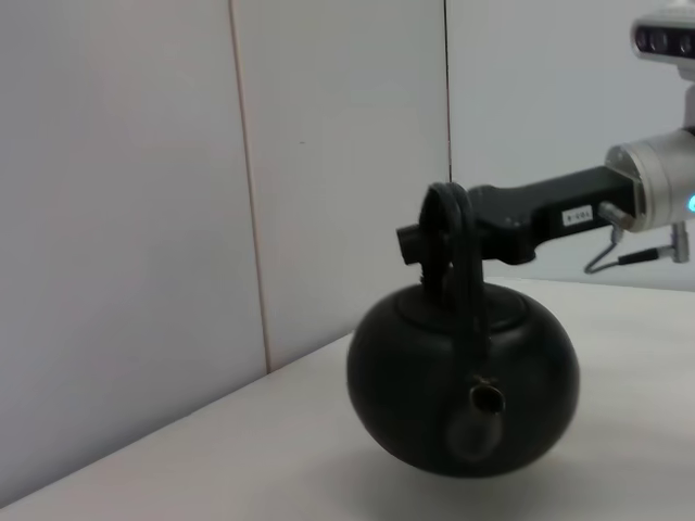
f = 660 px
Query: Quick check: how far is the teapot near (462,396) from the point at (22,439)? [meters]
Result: 0.301 m.
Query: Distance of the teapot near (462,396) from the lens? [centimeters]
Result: 33.0 cm.
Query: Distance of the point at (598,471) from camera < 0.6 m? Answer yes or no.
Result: Yes.
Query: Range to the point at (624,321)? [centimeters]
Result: 68.8 cm.
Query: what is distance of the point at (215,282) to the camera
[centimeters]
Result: 57.2 cm.
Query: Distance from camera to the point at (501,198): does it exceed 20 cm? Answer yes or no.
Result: Yes.
